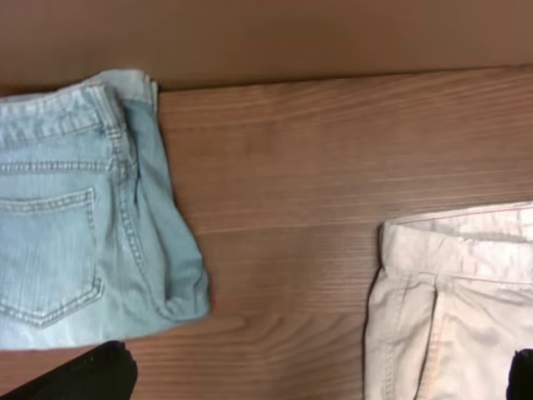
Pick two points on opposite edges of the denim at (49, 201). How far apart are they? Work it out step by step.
Real size ≈ 24.9 cm
Edge pixels: (28, 95), (79, 344)
Size in pixels = sqrt((79 - 28)^2 + (344 - 95)^2) = 254 px
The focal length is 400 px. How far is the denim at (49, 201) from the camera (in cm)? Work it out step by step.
Depth = focal length * real size / size in pixels = 400 * 24.9 / 254 = 39.2 cm
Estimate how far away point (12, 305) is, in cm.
38.9
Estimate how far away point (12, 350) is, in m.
0.412
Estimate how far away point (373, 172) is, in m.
0.420
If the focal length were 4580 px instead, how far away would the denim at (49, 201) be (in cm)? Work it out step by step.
Depth = focal length * real size / size in pixels = 4580 * 24.9 / 254 = 449.0 cm
